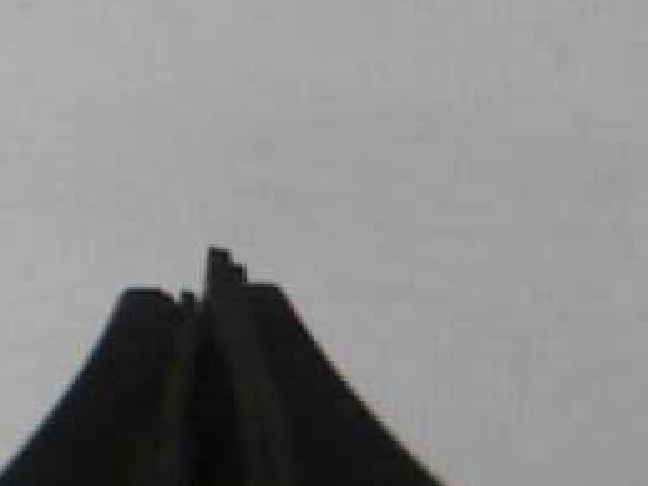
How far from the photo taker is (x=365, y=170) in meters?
0.392

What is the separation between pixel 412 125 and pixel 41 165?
0.122m

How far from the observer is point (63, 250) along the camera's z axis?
14.14 inches

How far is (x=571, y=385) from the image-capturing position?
364 millimetres

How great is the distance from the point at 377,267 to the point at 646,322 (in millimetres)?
80

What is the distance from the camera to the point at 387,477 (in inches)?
3.31

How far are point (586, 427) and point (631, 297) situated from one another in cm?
4.7

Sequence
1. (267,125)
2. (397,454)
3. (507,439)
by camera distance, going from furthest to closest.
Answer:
(267,125) → (507,439) → (397,454)

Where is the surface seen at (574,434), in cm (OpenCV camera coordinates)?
(6.8, 5.1, 35.5)

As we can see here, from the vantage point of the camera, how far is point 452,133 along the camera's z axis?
1.330 feet

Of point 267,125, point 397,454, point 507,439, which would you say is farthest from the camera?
point 267,125

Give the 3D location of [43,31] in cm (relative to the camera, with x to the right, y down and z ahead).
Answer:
(-9.4, -7.1, 40.1)

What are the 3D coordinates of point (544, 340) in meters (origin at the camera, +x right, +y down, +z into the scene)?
(0.063, 0.027, 0.370)

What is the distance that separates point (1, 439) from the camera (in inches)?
12.86

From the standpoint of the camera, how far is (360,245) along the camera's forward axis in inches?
14.82

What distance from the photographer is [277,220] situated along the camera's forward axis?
37.7cm

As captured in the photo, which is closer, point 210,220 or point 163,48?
point 210,220

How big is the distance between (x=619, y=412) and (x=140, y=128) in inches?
6.45

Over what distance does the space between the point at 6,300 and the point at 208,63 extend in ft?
0.358

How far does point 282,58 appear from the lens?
16.20 inches

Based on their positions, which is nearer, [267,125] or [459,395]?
[459,395]

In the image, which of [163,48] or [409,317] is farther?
[163,48]

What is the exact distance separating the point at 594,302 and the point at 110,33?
0.579ft
